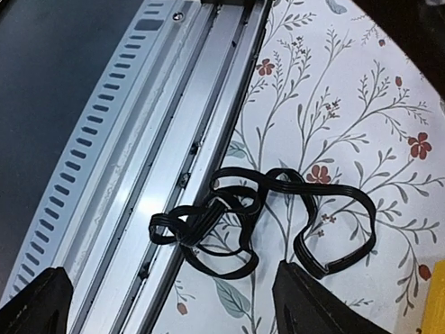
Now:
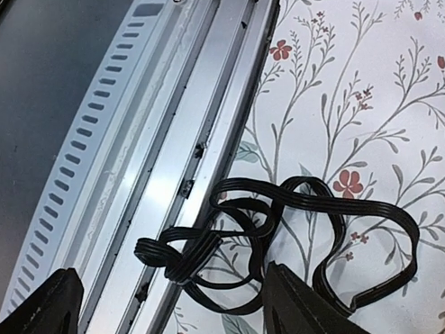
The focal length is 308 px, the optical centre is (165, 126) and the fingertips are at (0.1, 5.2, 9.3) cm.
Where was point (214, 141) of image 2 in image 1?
[208, 140]
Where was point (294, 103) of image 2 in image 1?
[275, 110]
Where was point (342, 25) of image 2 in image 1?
[317, 48]
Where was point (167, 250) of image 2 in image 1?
[177, 221]
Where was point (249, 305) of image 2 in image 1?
[240, 271]
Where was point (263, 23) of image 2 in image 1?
[251, 43]
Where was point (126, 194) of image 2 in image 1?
[130, 185]
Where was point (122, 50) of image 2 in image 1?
[124, 60]
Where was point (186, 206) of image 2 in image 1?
[183, 195]
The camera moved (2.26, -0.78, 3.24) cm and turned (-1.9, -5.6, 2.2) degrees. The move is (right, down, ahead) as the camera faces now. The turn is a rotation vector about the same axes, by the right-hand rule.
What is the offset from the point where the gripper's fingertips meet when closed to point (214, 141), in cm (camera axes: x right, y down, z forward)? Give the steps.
In image 1: (208, 140)
Lens distortion: small
Without the rotation = (208, 140) rotated by (1.9, 5.6, -2.2) degrees = (239, 128)
Disparity in x = 239 - 214 = 25 px
Pixels from centre = 239 - 165 = 74 px
Depth = (focal length · move right - pixels from centre · move ahead) / disparity = (308 · 2.26 - 74 · 3.24) / 25 = (696.08 - 239.76) / 25 = 456.32 / 25 = 18.3 cm
Right of the camera = (x - centre x) · depth / focal length = (214 - 165) · 18.3 / 308 = 2.9 cm
Down from the camera = (y - centre y) · depth / focal length = (141 - 126) · 18.3 / 308 = 0.9 cm
From the fingertips = (right, down, depth) - fingertips = (2.9, 0.9, 18.3) - (0.1, 5.2, 9.3) = (2.8, -4.3, 9.0) cm
Between the fingers? no
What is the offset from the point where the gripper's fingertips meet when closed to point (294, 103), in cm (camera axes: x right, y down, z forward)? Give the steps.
In image 1: (275, 110)
Lens distortion: too large to triangulate
Depth ≈ 16.6 cm
Right of the camera ≈ 7.4 cm
Down from the camera ≈ -1.4 cm
From the fingertips = (right, down, depth) - fingertips = (7.4, -1.4, 16.6) - (0.1, 5.2, 9.3) = (7.3, -6.6, 7.3) cm
Between the fingers? no
